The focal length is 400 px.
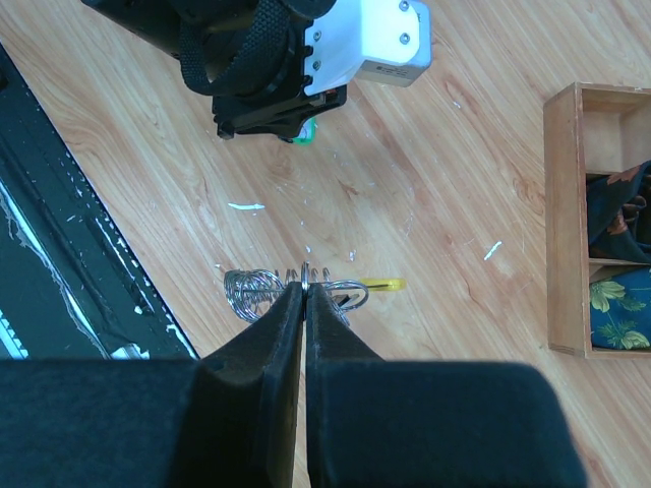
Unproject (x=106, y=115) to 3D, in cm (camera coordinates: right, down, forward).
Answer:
(-20.6, -12.0, 37.4)

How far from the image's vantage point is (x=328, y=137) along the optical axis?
0.395 metres

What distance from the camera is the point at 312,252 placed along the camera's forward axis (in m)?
0.381

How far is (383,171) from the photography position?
1.304ft

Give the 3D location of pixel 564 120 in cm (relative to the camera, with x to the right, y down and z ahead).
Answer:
(24.2, -12.1, 39.2)

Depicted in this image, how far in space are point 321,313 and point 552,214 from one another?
0.377 metres

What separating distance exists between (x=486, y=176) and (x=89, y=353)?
16.42 inches

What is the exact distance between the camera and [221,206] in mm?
376

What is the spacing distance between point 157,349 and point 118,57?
0.926 ft

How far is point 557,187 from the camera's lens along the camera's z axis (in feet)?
1.295

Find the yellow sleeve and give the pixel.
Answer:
[383,286]

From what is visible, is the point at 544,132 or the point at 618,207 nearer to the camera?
the point at 618,207

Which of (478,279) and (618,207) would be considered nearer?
(618,207)

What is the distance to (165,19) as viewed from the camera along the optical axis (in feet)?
0.635

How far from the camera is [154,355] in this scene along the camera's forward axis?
1.167 feet

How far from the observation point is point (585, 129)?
16.62 inches

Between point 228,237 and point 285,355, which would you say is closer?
point 285,355

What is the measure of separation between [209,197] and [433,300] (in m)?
0.239
